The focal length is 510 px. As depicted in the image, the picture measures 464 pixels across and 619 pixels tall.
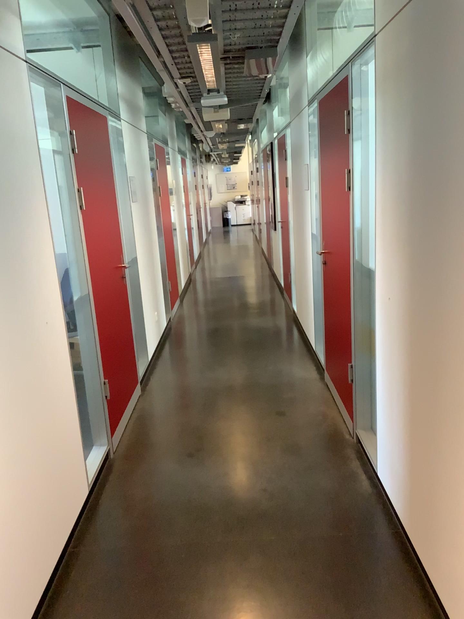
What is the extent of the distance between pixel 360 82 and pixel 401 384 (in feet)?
4.93

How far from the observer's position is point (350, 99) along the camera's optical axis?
8.91 feet

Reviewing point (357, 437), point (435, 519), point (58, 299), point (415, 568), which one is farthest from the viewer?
point (357, 437)

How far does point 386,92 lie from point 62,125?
1718 mm

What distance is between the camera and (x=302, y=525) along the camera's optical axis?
2.41m

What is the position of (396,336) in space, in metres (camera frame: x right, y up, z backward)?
(0.69, -0.14, -2.15)

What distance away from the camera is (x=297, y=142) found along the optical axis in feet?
14.7

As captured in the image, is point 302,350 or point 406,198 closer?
point 406,198

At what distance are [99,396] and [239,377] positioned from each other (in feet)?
5.21

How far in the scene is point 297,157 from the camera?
4.54 meters

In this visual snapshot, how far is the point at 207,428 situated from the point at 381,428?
1.35 m

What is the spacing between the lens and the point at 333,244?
131 inches

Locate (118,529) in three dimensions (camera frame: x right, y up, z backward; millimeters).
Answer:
(-540, -1088, -2467)

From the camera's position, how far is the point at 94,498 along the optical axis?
8.98 feet

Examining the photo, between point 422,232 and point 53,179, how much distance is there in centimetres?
179

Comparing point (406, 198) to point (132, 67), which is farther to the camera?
point (132, 67)

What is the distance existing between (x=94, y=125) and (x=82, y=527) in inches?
91.6

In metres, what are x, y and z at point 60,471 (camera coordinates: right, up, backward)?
(-0.76, -0.75, -2.29)

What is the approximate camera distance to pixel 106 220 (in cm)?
345

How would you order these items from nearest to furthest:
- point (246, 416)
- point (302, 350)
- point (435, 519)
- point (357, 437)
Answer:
point (435, 519) < point (357, 437) < point (246, 416) < point (302, 350)

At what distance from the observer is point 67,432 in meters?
2.39

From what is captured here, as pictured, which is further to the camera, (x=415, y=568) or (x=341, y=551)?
(x=341, y=551)

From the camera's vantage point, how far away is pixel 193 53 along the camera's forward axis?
2.84 m
